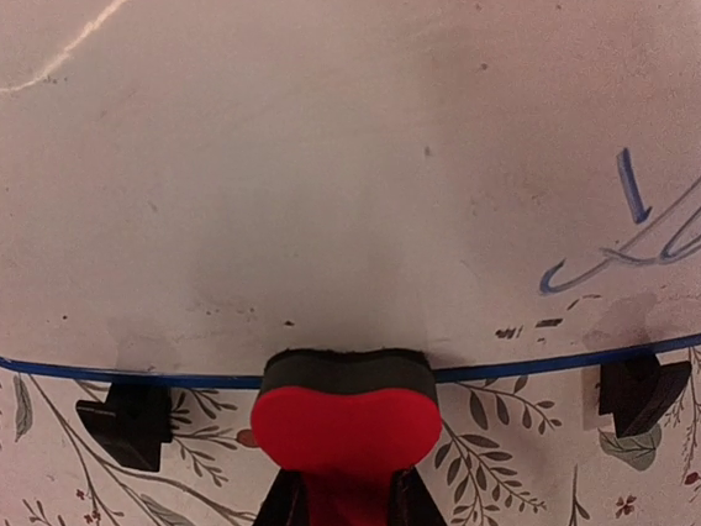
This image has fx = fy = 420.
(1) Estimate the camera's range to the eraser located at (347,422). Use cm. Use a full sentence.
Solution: Measured from the camera, the eraser located at (347,422) is 7.9 centimetres away.
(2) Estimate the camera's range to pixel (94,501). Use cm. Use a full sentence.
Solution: Measured from the camera, pixel (94,501) is 11.6 centimetres away.
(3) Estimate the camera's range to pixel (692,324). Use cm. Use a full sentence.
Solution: Measured from the camera, pixel (692,324) is 9.4 centimetres away.
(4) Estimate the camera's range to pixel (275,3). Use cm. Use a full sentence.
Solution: Measured from the camera, pixel (275,3) is 4.2 centimetres away.
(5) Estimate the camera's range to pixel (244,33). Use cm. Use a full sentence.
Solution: Measured from the camera, pixel (244,33) is 4.5 centimetres away.
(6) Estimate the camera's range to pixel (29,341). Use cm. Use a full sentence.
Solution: Measured from the camera, pixel (29,341) is 9.1 centimetres away.
